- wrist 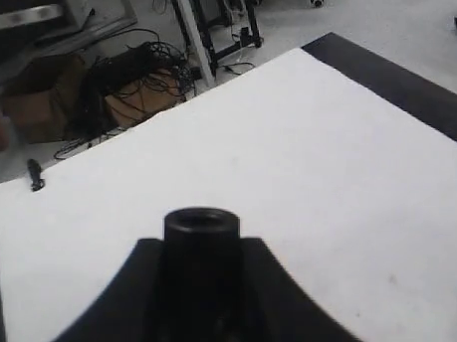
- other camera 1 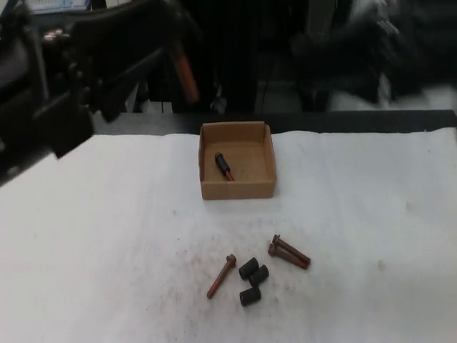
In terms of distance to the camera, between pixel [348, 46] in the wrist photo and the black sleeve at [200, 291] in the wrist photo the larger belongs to pixel [348, 46] in the wrist photo.
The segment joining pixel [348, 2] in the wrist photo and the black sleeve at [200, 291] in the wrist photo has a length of 258 centimeters.
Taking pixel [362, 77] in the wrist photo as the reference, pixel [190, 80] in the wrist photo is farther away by 140 centimeters.
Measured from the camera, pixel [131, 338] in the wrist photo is 8 centimeters away.
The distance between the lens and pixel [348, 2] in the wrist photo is 245 centimeters.
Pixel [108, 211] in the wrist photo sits 69 centimeters from the camera.
